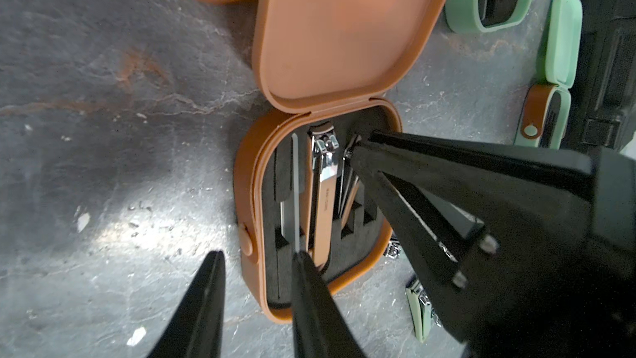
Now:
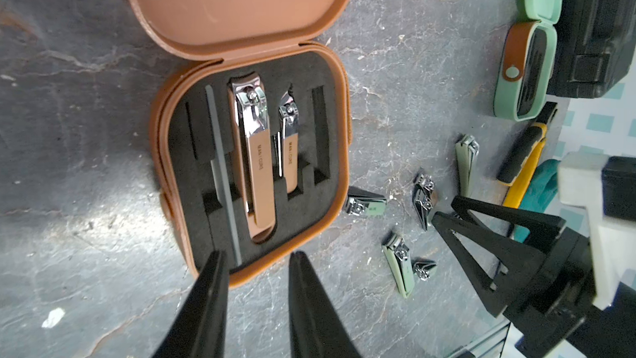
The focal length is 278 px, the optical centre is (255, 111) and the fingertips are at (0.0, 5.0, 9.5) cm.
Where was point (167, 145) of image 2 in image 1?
[260, 185]
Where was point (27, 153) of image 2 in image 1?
[143, 182]
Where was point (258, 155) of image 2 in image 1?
[325, 197]
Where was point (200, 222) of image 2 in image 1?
[271, 257]
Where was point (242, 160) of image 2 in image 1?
[311, 201]
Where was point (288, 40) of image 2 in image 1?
[361, 96]
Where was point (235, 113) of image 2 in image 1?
[311, 158]
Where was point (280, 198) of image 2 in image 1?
[335, 237]
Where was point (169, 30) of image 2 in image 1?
[275, 86]
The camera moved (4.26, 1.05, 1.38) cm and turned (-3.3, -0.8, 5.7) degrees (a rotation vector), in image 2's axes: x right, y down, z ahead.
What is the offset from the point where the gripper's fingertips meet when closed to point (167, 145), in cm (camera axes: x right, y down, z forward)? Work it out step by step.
Same point in image 1: (260, 185)
Lens distortion: small
Corrected for the turn = (260, 185) rotated by (3.3, 0.8, -5.7) degrees = (270, 167)
Shift in x = 270 - 167 = 103 px
Pixels from centre = 270 - 255 = 15 px
Depth = (focal length * move right - pixels from centre * move ahead) / shift = (278 * 4.26 - 15 * 1.38) / 103 = (1184.28 - 20.7) / 103 = 1163.58 / 103 = 11.3 cm
Right of the camera = (x - centre x) * depth / focal length = (167 - 255) * 11.3 / 278 = -3.6 cm
Down from the camera = (y - centre y) * depth / focal length = (145 - 111) * 11.3 / 278 = 1.4 cm
From the fingertips = (right, down, depth) - fingertips = (-3.6, 1.4, 11.3) - (0.0, 5.0, 9.5) = (-3.6, -3.6, 1.8) cm
Would closing now pinch that exact spot? no
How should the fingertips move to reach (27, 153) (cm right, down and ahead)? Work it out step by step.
Same point in image 1: (143, 182)
Lens distortion: small
Corrected for the turn = (143, 182) rotated by (3.3, 0.8, -5.7) degrees = (156, 175)
Shift in x = 156 - 27 = 129 px
Pixels from centre = 156 - 255 = -99 px
Depth = (focal length * move right - pixels from centre * move ahead) / shift = (278 * 4.26 - (-99) * 1.38) / 129 = (1184.28 - (-136.62)) / 129 = 1320.9 / 129 = 10.2 cm
Right of the camera = (x - centre x) * depth / focal length = (27 - 255) * 10.2 / 278 = -8.4 cm
Down from the camera = (y - centre y) * depth / focal length = (153 - 111) * 10.2 / 278 = 1.5 cm
From the fingertips = (right, down, depth) - fingertips = (-8.4, 1.5, 10.2) - (0.0, 5.0, 9.5) = (-8.4, -3.5, 0.7) cm
Would closing now pinch that exact spot? no
